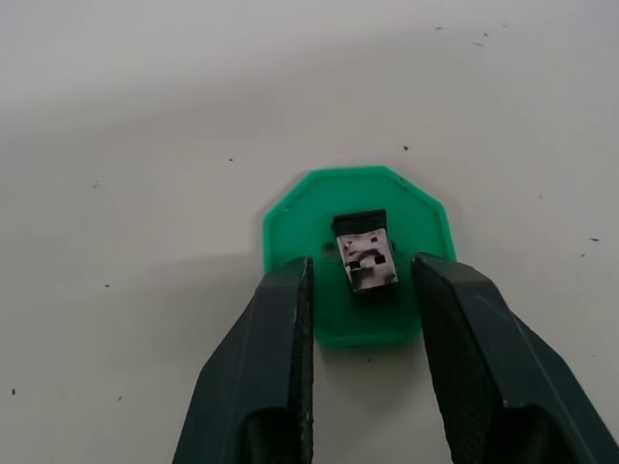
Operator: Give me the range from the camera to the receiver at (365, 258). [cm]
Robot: 11.0
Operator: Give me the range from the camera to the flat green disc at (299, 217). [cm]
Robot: 12.1
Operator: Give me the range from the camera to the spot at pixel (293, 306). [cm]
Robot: 7.2
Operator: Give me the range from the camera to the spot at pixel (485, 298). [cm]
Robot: 7.0
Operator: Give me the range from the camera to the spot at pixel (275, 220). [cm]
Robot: 12.1
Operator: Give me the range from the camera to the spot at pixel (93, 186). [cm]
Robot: 13.3
